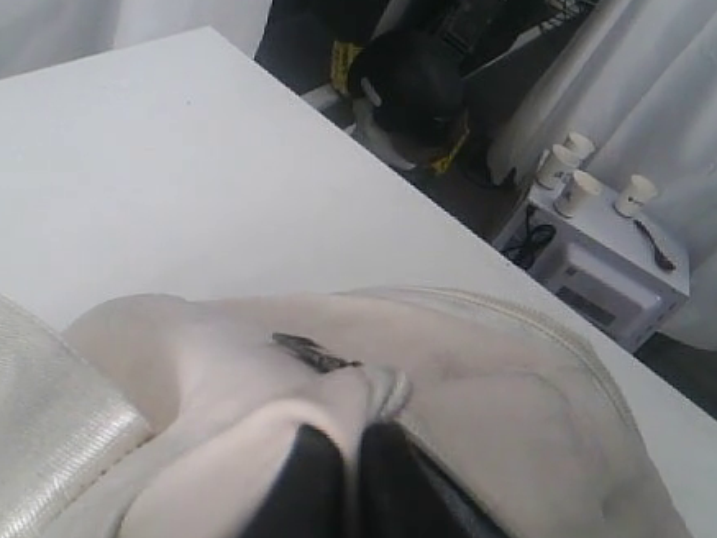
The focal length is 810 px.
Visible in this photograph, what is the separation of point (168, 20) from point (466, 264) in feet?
1.15

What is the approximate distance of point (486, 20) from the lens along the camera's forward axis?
2405mm

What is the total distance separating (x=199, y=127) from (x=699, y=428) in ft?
1.41

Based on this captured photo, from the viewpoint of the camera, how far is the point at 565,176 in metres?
1.87

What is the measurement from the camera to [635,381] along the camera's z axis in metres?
0.61

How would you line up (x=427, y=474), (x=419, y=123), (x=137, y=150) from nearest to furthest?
(x=427, y=474) → (x=137, y=150) → (x=419, y=123)

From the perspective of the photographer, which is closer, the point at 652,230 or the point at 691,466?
the point at 691,466

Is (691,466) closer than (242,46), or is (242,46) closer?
(691,466)

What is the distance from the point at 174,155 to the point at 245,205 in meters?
0.06

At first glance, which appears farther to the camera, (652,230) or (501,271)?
(652,230)

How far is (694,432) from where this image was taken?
1.954 ft

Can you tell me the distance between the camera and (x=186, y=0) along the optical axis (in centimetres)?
71.5

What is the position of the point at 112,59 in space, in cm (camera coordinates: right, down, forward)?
(-18.9, -16.1, 61.8)

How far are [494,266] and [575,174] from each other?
50.12 inches

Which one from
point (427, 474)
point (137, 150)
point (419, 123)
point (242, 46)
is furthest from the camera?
point (419, 123)

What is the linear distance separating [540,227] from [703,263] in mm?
430

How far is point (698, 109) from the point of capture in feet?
6.16

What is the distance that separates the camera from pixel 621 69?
1.98 m

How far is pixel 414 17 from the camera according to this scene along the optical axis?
242.8 centimetres

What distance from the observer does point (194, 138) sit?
1.937 ft

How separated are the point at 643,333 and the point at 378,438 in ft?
6.17

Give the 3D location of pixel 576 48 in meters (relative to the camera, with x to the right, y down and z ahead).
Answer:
(0.559, -0.566, 2.099)

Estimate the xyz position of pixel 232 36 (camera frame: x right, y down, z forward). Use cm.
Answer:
(-12.2, -22.5, 78.1)
